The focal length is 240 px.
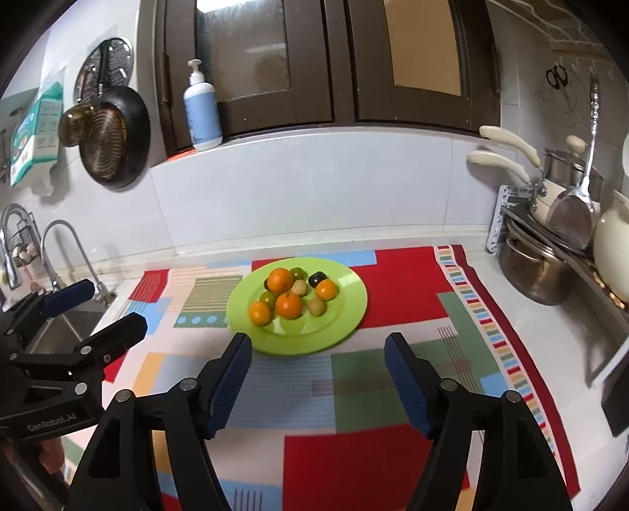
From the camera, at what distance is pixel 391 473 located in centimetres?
16.5

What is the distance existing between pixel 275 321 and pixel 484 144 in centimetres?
50.7

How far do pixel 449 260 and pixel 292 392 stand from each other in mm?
379

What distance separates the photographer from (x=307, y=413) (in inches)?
9.15

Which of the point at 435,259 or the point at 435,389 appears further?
the point at 435,259

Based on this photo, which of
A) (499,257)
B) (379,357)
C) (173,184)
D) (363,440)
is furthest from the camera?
(499,257)

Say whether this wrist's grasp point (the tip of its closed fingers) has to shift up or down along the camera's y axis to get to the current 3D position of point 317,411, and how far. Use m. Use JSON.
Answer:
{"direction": "down", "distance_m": 0.118}

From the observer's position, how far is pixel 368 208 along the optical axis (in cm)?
43.2

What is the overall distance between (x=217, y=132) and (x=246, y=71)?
0.143 metres

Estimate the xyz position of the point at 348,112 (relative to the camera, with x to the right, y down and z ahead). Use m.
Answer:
(0.057, -0.296, 0.382)

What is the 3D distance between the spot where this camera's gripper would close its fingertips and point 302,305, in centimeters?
21.8

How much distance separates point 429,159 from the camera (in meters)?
0.373

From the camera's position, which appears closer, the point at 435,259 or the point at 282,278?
the point at 282,278

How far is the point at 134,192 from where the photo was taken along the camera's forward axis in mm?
382

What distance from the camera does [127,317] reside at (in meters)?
0.103

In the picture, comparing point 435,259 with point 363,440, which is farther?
point 435,259

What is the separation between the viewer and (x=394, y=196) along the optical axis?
1.370 ft

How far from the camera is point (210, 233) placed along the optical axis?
17.74 inches

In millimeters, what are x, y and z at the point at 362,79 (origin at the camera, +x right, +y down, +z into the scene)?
(82, -355, 341)

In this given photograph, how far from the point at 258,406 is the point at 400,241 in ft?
1.240

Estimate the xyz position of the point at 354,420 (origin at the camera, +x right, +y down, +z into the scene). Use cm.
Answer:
(3.8, 16.0, 22.1)

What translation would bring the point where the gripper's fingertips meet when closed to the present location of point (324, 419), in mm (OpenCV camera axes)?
(6, 124, 96)

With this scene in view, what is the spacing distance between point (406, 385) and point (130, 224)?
59.3cm

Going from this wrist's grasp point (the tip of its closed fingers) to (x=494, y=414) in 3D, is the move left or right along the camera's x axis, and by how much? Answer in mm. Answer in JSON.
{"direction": "right", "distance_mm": 60}

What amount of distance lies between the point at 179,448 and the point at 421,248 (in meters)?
0.487

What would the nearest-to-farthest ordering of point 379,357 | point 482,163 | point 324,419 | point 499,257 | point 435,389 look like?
point 435,389 → point 324,419 → point 379,357 → point 482,163 → point 499,257

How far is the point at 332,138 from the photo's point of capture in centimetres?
35.6
